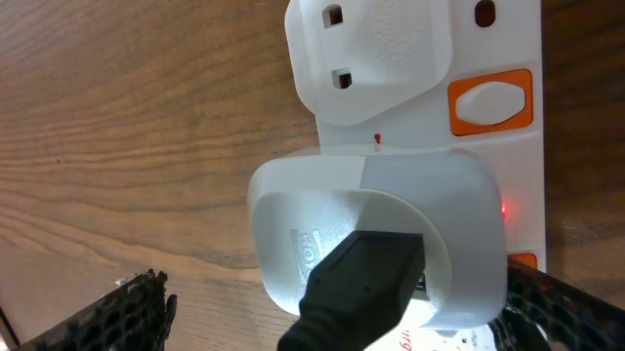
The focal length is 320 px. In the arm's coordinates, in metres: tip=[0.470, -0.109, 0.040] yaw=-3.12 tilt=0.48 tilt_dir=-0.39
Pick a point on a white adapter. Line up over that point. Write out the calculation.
White adapter: pixel (417, 69)
Going straight down, the gripper lands at: (308, 290)
Error right in the picture ≈ 0.023 m
Error up in the picture ≈ 0.065 m
Picture right, in the arm's axes = (cos(yaw), sin(yaw)) = (cos(-3.12), sin(-3.12)) = (-1.000, -0.022)
Picture up, in the arm's axes = (-sin(yaw), cos(yaw)) = (0.022, -1.000)
Move = error right × picture right + error up × picture up = 0.023 × (-1.000, -0.022) + 0.065 × (0.022, -1.000) = (-0.022, -0.066) m
Goal = tip + move = (0.470, -0.109) + (-0.022, -0.066) = (0.448, -0.175) m
Distance to move = √((-0.022)² + (-0.066)²) = 0.070 m
Already lined up (within 0.02 m)? 0.070 ≥ 0.02, so no
